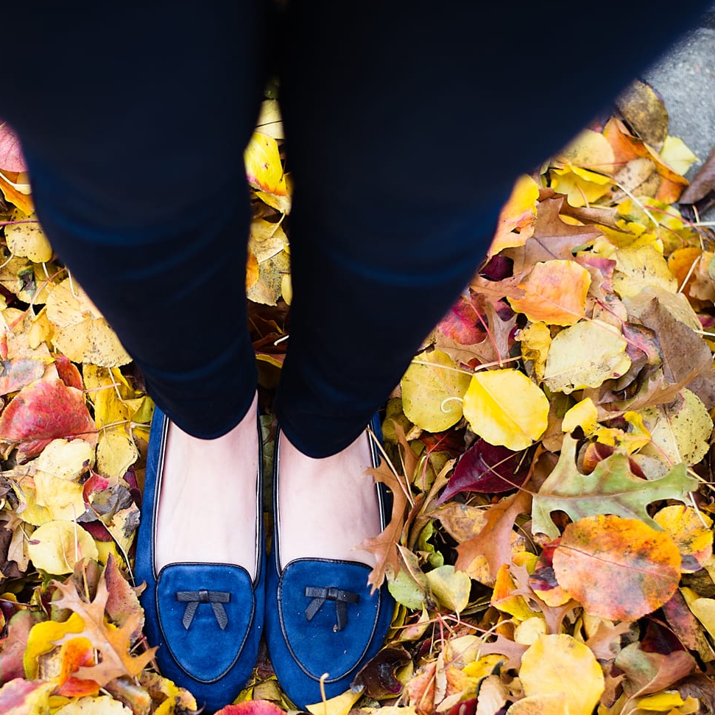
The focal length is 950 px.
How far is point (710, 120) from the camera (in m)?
0.847
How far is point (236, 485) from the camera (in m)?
0.675
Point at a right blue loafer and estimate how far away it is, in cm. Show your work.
Location: (199, 601)
Edges: (154, 413), (225, 705)
Size in the image = sqrt((225 - 154)**2 + (705 - 413)**2) = 301 px
Actual size ~ 21.2 cm
Distance = focal length * actual size / size in the image = 950 * 21.2 / 301 = 66.9 cm
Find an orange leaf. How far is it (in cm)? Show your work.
Location: (617, 566)
Edges: (553, 552), (679, 579)
Size in the image = sqrt((679 - 553)**2 + (579 - 552)**2) = 129 px
Actual size ~ 8.3 cm
Distance = focal length * actual size / size in the image = 950 * 8.3 / 129 = 61.1 cm
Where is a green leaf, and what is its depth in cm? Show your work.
Location: (604, 490)
Edges: (534, 497), (696, 482)
Size in the image = sqrt((696 - 534)**2 + (497 - 482)**2) = 163 px
Actual size ~ 10.9 cm
Distance = focal length * actual size / size in the image = 950 * 10.9 / 163 = 63.5 cm
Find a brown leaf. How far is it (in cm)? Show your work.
Location: (389, 532)
Edges: (378, 588), (388, 465)
Size in the image = sqrt((388 - 378)**2 + (588 - 465)**2) = 123 px
Actual size ~ 8.7 cm
Distance = focal length * actual size / size in the image = 950 * 8.7 / 123 = 67.2 cm
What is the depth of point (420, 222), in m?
0.407
